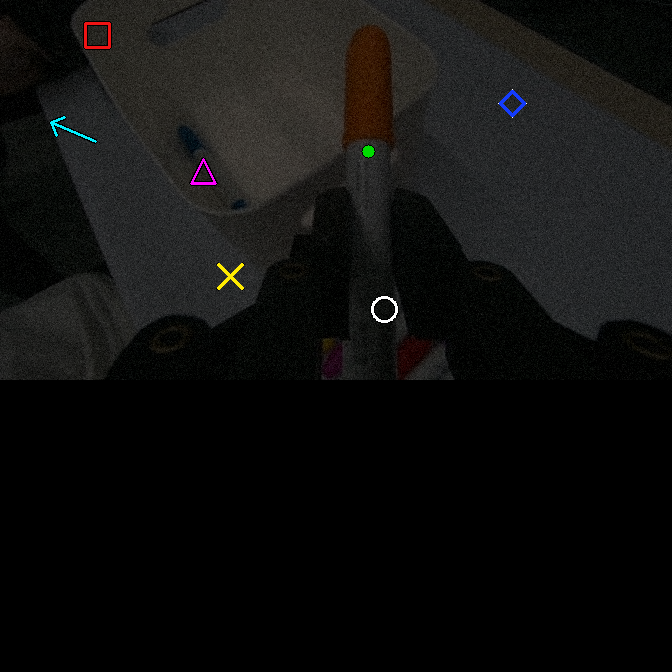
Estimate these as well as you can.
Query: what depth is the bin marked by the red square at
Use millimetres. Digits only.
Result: 286
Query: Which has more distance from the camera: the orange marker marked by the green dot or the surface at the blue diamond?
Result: surface at the blue diamond
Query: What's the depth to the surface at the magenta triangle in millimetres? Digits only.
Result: 340
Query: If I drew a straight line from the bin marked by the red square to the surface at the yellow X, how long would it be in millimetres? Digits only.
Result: 233
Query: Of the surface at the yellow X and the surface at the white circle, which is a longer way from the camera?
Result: surface at the yellow X
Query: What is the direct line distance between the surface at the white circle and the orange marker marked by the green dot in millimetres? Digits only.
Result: 46
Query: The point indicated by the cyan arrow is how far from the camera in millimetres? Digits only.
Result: 416
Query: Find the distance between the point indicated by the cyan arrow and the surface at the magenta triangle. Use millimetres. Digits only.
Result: 237
